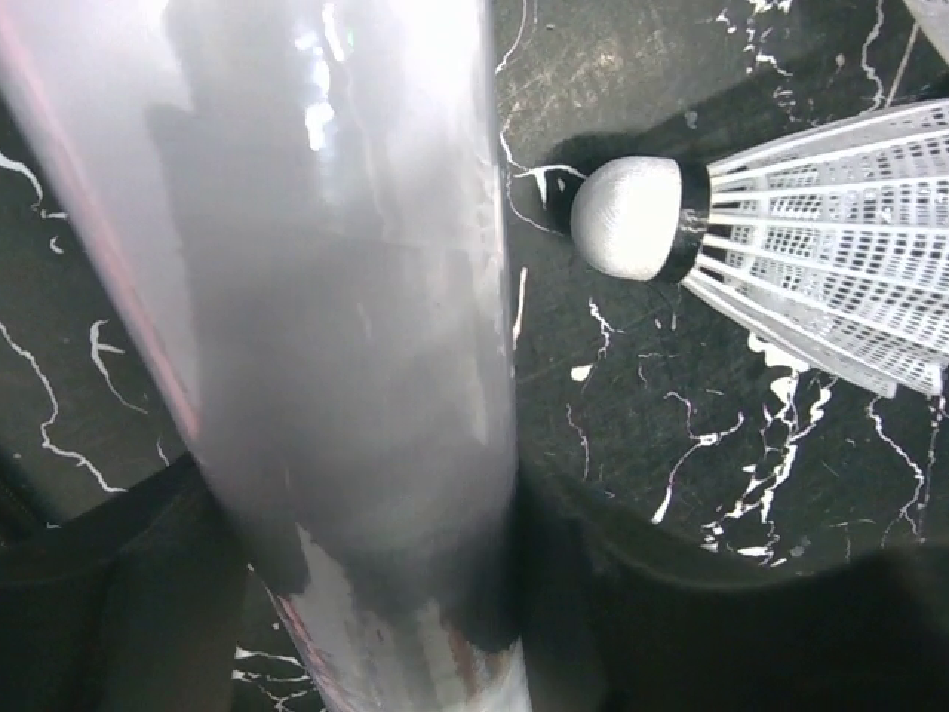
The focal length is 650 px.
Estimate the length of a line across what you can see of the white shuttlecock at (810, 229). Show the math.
True span ≈ 5.3 cm
Opposite edges: (793, 136), (838, 375)
Span in pixels = sqrt((838 - 793)^2 + (375 - 136)^2) = 243 px
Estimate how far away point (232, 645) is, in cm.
11.1
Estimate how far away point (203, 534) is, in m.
0.093
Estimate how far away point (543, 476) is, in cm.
10.7
